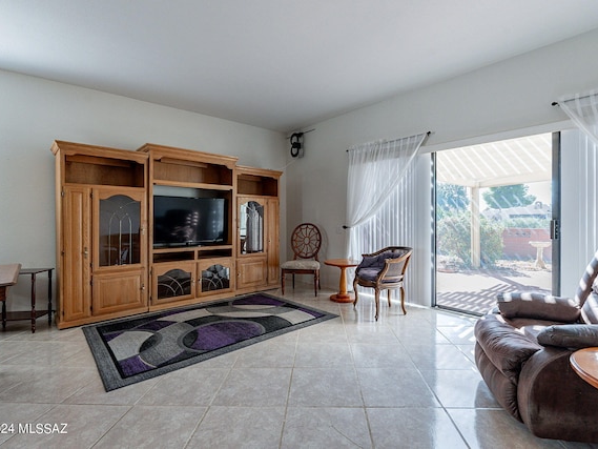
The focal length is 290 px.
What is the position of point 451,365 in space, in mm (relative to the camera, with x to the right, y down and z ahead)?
(1223, 1128, 2296)

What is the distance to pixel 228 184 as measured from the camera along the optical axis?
15.0 feet

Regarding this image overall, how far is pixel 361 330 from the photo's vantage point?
3064 mm

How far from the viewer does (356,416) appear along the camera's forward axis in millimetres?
1720

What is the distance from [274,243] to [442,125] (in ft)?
9.88

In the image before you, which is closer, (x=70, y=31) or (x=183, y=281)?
(x=70, y=31)

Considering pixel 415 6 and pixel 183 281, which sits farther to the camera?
pixel 183 281

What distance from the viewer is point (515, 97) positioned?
294 centimetres

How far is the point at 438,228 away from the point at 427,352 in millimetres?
1826

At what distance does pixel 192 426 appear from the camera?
5.52 ft

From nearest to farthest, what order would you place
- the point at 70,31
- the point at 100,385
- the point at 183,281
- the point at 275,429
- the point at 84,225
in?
the point at 275,429 → the point at 100,385 → the point at 70,31 → the point at 84,225 → the point at 183,281

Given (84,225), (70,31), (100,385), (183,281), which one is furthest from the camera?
(183,281)

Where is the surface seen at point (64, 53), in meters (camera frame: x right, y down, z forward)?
(-2.31, -1.69, 3.02)

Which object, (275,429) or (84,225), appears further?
(84,225)

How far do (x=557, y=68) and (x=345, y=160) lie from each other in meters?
2.70

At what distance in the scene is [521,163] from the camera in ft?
10.7

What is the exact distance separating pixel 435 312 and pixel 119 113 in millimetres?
4904

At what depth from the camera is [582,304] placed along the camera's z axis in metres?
2.08

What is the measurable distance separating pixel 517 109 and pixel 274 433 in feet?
11.7

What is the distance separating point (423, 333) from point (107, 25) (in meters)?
4.05

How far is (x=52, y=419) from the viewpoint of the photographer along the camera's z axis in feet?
5.83

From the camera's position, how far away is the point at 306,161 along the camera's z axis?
5425 mm

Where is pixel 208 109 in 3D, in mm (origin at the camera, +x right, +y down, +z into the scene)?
(-1384, -1766, 4610)
